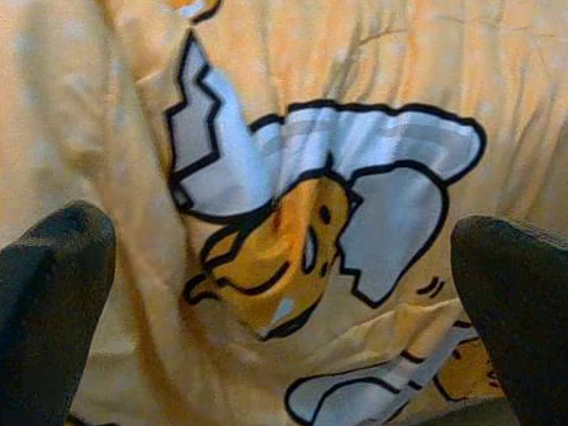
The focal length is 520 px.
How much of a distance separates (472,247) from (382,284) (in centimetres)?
29.0

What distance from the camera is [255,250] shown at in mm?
283

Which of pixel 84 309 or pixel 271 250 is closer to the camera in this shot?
pixel 84 309

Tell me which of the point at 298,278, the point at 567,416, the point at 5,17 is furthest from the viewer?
the point at 298,278

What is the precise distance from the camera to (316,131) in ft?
1.012

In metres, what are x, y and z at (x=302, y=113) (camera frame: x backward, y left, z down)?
(-0.307, -0.011, -0.060)

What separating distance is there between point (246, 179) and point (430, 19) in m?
0.197

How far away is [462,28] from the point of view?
0.370m

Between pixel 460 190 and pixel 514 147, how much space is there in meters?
0.048

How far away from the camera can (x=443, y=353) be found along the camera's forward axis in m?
0.464

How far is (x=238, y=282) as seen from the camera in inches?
11.53

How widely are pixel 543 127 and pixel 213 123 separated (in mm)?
235

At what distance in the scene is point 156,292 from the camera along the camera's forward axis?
0.934 feet

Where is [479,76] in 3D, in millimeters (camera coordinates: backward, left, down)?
(-355, -133, -93)

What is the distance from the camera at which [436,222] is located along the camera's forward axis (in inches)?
14.35

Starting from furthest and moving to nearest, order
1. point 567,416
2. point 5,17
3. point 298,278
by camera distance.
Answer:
point 298,278
point 5,17
point 567,416

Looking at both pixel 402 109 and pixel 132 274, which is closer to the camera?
pixel 132 274

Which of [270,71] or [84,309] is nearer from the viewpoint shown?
[84,309]

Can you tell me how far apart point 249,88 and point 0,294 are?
0.253 metres

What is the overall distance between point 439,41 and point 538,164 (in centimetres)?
11.1

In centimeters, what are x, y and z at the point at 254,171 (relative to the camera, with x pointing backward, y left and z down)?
(-27.8, 1.6, -2.2)

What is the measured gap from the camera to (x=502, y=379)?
93 millimetres

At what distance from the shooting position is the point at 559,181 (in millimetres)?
389
